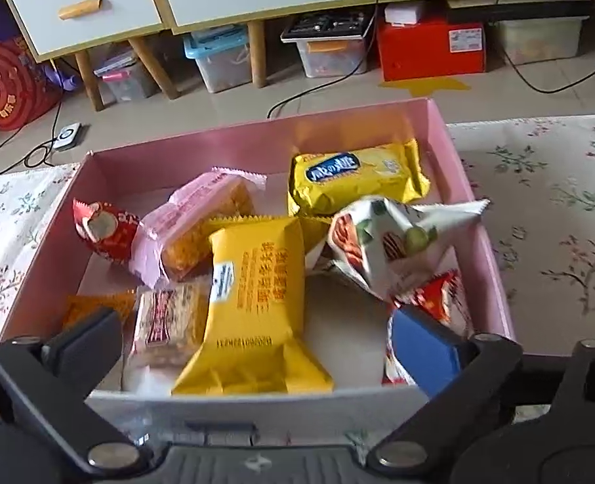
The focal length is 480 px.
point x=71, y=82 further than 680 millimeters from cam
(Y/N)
Y

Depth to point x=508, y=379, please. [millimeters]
Roughly 79 millimeters from the viewpoint.

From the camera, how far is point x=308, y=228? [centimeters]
Looks like 25.7 centimeters.

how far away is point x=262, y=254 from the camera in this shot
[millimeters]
I'd say 237 millimeters.

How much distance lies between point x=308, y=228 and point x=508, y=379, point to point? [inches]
Roughly 7.2 inches.

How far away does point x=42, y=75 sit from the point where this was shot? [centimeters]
Approximately 120.1 centimeters.

